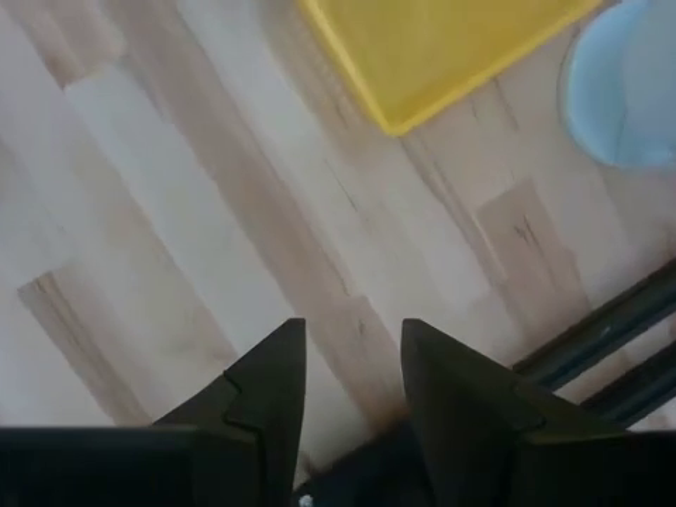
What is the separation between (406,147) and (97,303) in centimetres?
21.1

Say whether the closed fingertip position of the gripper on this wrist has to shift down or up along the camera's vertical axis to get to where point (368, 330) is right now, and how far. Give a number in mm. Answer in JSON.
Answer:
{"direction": "down", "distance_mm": 30}

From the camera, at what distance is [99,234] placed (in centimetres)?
26.0

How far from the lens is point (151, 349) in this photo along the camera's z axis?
0.898ft

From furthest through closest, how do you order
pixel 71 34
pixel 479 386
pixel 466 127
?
pixel 466 127 → pixel 71 34 → pixel 479 386

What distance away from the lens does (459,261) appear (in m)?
0.305

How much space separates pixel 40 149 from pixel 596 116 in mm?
337

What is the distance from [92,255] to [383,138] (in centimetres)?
18.9

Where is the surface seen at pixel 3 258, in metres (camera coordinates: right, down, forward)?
(-0.194, 0.003, 0.252)

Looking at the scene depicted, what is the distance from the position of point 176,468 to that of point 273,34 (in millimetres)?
274

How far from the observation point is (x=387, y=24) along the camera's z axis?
0.277m

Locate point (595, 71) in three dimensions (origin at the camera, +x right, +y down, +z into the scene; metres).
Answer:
(0.160, -0.114, 0.293)

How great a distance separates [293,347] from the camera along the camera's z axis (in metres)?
0.087

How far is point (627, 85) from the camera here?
262 mm

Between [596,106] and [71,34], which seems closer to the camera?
[71,34]

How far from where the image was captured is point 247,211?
275 millimetres

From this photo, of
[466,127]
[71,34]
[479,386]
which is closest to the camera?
[479,386]

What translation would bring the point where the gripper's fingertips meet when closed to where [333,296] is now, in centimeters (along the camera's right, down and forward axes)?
(-0.8, 0.8, 18.2)

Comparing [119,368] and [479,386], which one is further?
[119,368]

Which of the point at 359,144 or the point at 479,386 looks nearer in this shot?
the point at 479,386

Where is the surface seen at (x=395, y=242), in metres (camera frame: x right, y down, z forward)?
(0.036, -0.007, 0.295)

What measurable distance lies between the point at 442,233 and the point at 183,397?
0.643 feet

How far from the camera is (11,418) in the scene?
263 mm

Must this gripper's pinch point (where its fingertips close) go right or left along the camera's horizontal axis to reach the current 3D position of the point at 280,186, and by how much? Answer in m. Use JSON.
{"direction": "left", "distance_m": 0.039}

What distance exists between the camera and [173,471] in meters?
0.035

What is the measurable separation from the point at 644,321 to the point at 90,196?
0.364m

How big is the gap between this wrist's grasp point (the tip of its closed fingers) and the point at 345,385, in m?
0.202
